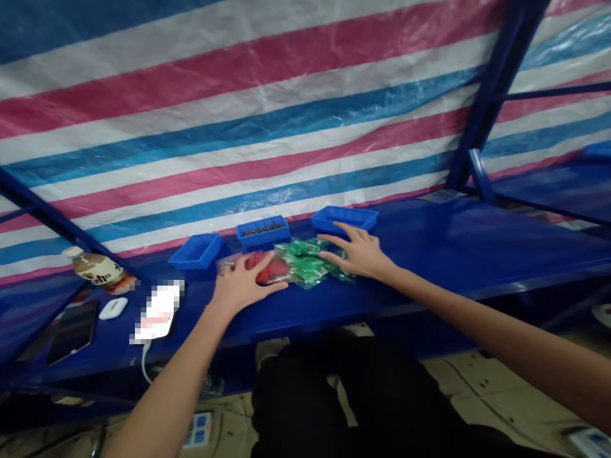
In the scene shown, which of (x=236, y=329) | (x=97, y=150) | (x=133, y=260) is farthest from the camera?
(x=133, y=260)

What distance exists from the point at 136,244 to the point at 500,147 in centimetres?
118.9

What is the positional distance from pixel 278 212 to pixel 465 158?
0.55 m

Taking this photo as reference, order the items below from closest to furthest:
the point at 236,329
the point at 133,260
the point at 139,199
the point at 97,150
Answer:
the point at 236,329 → the point at 97,150 → the point at 139,199 → the point at 133,260

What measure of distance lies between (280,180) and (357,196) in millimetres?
251

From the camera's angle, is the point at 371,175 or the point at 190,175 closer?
the point at 190,175

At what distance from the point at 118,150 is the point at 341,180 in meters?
0.61

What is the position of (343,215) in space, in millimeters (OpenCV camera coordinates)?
(104, -51, 612)

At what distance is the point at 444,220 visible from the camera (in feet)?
2.64

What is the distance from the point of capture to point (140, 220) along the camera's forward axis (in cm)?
54.4

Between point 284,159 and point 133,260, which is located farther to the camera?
point 133,260

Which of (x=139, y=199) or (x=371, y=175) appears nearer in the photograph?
(x=139, y=199)

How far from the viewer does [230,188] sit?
23.31 inches

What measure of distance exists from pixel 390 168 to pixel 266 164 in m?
0.36

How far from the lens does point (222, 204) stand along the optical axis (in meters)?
0.62

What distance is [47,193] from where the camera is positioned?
0.40 meters

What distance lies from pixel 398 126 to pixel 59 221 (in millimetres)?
980

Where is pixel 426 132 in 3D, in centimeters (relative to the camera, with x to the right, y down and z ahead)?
(30.3, -32.7, 59.2)

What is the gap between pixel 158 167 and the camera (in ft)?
1.56

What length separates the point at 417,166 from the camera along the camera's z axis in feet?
2.15

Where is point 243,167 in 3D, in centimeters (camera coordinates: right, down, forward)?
(-17.3, -22.7, 54.0)

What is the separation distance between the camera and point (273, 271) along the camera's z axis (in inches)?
17.14

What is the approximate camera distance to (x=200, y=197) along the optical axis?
1.875ft
